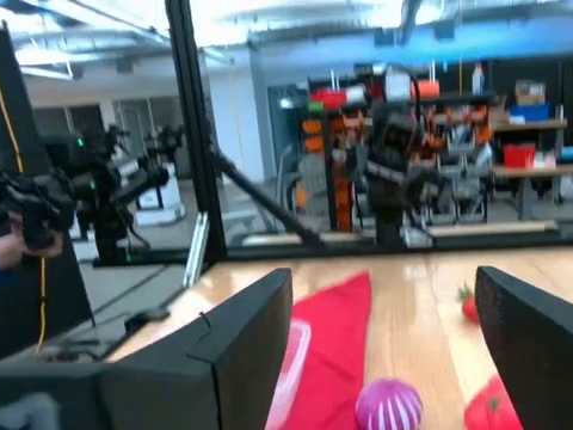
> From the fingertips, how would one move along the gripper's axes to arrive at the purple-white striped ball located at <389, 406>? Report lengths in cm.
Right: 2.5 centimetres, down: 19.6 centimetres, forward: 14.1 centimetres
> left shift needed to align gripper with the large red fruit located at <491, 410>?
No
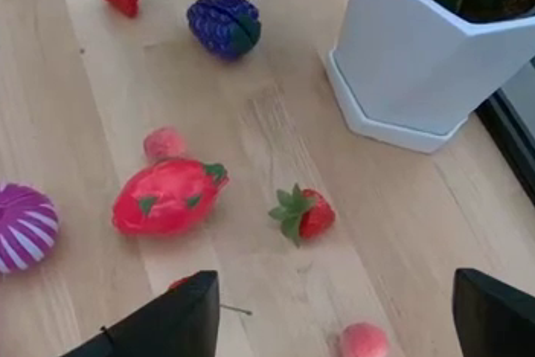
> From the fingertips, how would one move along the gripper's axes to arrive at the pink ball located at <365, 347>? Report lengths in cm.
Right: 3.7 centimetres, down: 13.2 centimetres, forward: 15.8 centimetres
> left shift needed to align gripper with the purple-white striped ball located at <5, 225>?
Yes
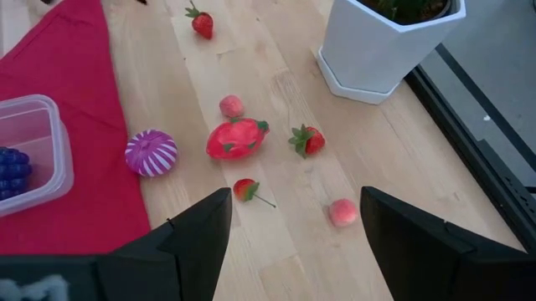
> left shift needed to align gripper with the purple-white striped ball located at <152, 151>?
Yes
